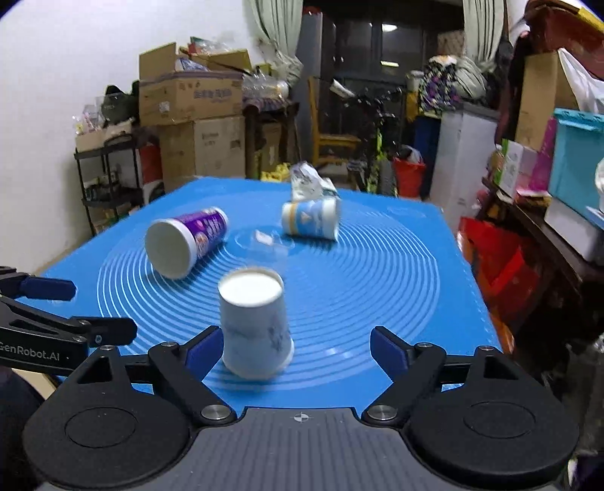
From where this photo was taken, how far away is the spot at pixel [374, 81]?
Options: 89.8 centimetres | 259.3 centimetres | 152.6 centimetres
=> 259.3 centimetres
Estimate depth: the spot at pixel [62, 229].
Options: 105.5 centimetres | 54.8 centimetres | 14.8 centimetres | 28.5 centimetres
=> 105.5 centimetres
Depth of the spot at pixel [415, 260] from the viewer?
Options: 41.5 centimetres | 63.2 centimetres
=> 41.5 centimetres
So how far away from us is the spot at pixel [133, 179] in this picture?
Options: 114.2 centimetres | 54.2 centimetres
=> 114.2 centimetres
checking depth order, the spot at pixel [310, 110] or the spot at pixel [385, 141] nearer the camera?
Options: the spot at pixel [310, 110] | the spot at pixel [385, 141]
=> the spot at pixel [385, 141]
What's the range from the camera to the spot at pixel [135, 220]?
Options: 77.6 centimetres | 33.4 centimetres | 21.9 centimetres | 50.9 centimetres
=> 50.9 centimetres
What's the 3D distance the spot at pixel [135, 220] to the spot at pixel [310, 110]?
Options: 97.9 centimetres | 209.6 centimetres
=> 209.6 centimetres
